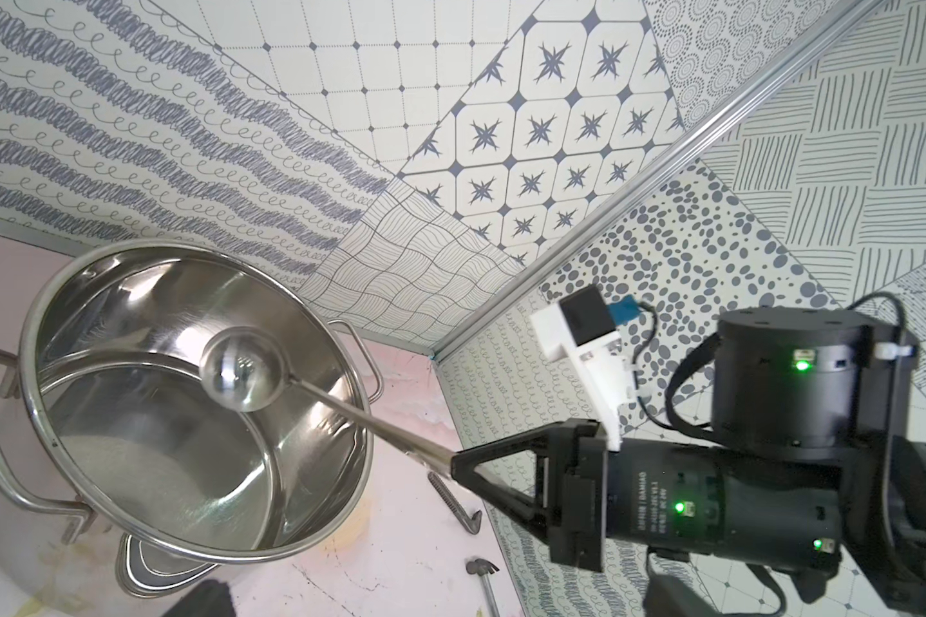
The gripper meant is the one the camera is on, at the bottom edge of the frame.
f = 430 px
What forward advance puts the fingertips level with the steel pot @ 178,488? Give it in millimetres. 267 mm along the approach axis.
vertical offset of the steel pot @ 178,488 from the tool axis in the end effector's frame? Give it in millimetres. It's 215 mm down.
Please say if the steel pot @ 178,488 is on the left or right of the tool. Confirmed: left.
